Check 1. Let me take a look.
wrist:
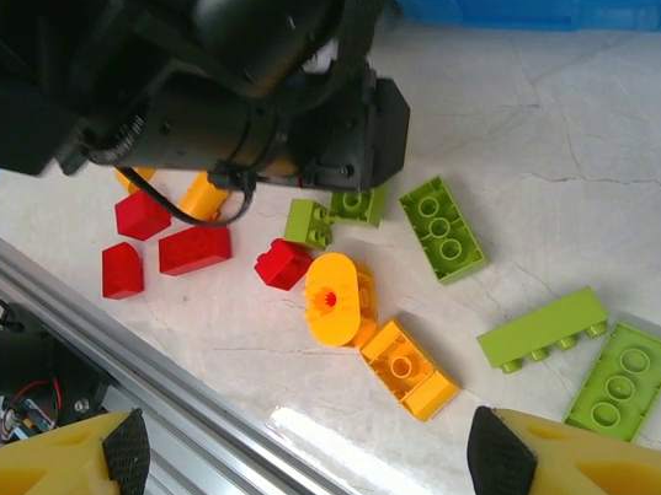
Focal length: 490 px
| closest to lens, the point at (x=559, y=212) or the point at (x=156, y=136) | the point at (x=156, y=136) |
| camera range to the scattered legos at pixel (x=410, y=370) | 29.9 cm |
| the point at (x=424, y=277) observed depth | 33.1 cm |
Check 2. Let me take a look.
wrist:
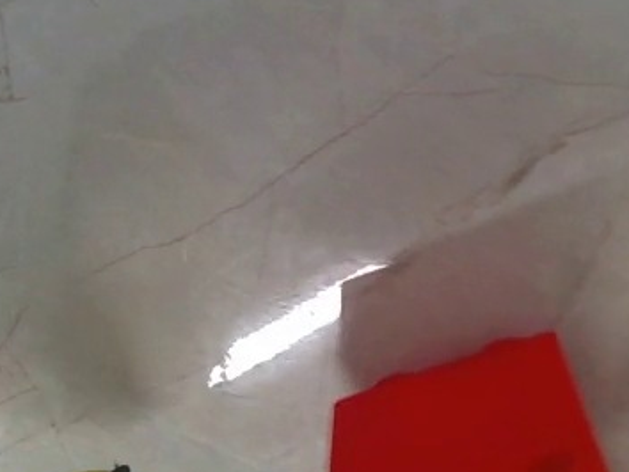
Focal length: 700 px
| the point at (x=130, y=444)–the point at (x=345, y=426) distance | 3.7 cm |
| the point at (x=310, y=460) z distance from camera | 10.7 cm |
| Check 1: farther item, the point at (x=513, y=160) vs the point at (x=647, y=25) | the point at (x=513, y=160) |
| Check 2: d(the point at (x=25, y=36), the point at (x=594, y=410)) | 8.9 cm |
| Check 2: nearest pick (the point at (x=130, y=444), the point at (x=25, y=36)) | the point at (x=25, y=36) |
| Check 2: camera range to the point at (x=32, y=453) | 11.0 cm |
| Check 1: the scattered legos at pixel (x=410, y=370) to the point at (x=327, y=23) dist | 21.7 cm |
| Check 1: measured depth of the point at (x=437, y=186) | 32.5 cm |
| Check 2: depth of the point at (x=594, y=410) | 9.9 cm |
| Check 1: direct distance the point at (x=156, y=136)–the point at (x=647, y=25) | 27.0 cm |
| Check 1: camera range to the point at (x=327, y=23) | 14.2 cm |
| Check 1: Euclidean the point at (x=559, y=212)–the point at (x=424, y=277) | 9.1 cm |
